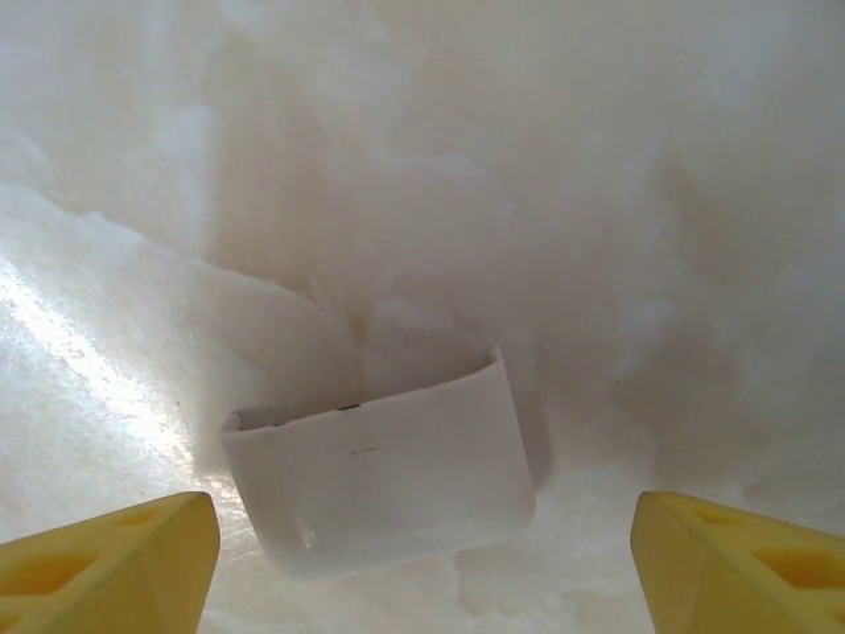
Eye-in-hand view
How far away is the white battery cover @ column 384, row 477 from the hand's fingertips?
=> Around 0.4 inches
